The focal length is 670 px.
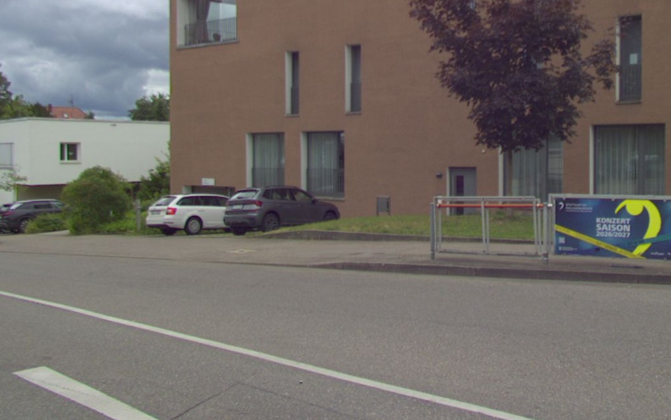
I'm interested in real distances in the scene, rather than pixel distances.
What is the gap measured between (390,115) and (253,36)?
7.81m

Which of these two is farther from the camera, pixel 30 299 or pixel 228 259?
pixel 228 259

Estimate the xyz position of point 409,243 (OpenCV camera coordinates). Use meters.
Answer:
(1.70, 0.73, 15.41)

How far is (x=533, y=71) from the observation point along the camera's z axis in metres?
15.2

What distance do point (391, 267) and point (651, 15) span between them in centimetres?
1259

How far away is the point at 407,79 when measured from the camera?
24.1 metres

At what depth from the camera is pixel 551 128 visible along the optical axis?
50.5 feet

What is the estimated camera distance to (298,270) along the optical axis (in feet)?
42.9

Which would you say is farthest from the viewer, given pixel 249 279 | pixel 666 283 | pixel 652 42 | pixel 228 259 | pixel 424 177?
pixel 424 177

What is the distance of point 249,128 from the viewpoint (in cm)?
2914

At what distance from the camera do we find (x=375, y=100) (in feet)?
82.1

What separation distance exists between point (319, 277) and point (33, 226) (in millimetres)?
28426

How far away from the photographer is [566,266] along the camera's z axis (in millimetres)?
10530

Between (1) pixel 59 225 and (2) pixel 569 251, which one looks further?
(1) pixel 59 225

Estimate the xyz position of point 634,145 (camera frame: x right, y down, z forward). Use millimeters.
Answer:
(9212, -1889, 19865)

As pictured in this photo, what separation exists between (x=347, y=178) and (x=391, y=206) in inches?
89.7

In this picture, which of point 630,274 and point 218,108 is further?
point 218,108

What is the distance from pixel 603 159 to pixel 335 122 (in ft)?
34.0

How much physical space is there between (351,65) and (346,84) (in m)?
0.76

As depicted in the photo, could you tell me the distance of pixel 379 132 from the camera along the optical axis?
81.9 feet

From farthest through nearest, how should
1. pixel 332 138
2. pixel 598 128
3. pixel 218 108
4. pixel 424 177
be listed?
1. pixel 218 108
2. pixel 332 138
3. pixel 424 177
4. pixel 598 128

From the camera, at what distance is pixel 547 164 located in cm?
2147

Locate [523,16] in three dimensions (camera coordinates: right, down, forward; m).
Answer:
(4.28, -4.28, 14.78)
